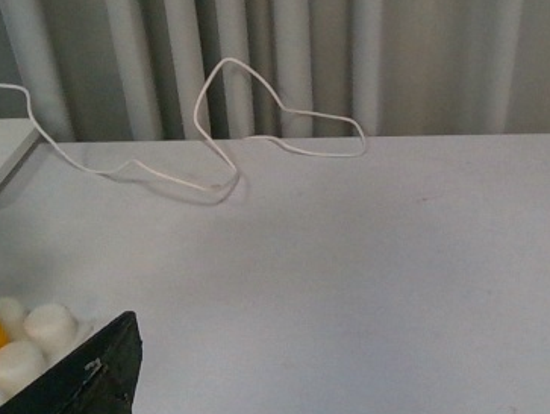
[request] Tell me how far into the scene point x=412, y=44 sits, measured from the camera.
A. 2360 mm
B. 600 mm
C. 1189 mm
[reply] B.
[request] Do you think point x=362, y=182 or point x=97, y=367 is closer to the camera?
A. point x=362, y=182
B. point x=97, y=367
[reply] B.
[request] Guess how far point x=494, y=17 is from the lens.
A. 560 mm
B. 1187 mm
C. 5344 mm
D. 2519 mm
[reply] A.
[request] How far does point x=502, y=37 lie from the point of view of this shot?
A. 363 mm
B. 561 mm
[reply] B.
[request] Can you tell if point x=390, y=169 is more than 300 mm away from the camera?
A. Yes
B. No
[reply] A.
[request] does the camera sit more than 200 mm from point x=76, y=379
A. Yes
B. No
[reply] B.
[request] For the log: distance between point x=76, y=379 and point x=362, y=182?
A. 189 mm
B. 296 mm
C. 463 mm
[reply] C.
